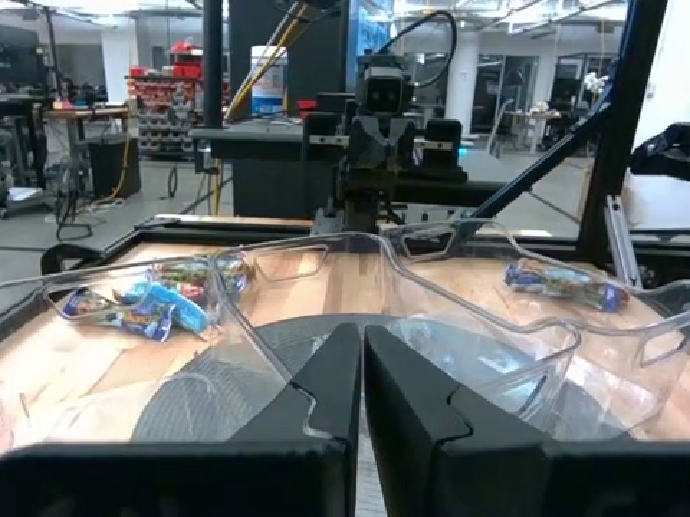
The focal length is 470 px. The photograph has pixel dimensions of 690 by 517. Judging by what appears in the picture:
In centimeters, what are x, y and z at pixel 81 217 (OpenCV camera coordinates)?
(-155.4, -24.2, 264.4)

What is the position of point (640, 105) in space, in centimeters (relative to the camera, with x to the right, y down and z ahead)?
(40.1, -20.8, 65.3)

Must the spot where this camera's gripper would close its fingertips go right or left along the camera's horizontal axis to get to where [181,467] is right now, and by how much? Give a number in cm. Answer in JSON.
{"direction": "left", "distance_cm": 1.6}

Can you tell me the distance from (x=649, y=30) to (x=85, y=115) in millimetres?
3390

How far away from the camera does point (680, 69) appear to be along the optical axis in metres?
2.640

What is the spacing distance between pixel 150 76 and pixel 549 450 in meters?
4.093

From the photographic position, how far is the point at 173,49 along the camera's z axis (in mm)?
3548

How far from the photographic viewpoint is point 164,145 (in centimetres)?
367.2

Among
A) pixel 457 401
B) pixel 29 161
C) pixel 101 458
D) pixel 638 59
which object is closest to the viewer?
pixel 101 458

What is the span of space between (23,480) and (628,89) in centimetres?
78.0

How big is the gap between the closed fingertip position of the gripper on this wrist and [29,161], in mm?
3997

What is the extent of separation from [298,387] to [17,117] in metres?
4.073

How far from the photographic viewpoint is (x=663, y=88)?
8.863ft

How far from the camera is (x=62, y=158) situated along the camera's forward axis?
10.585 ft

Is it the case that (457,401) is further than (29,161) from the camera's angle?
No

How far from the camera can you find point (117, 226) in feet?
8.374

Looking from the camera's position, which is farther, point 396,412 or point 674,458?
point 396,412

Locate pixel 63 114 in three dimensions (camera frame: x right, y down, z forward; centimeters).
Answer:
(-194.2, -99.9, 309.4)

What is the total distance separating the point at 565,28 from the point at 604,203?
3.484 m

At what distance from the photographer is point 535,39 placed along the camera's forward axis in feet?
11.704

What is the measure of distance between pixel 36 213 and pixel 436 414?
3.232 m

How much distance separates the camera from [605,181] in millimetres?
695

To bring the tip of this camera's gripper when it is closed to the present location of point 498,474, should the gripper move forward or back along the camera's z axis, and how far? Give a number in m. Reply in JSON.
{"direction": "back", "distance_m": 0.066}

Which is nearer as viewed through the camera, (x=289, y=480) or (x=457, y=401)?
(x=289, y=480)

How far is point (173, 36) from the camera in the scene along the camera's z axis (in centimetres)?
365.7

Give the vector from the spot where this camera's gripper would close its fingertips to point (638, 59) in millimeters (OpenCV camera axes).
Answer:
(384, -284, 525)

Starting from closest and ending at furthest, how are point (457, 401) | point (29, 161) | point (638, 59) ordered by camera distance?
point (457, 401) < point (638, 59) < point (29, 161)
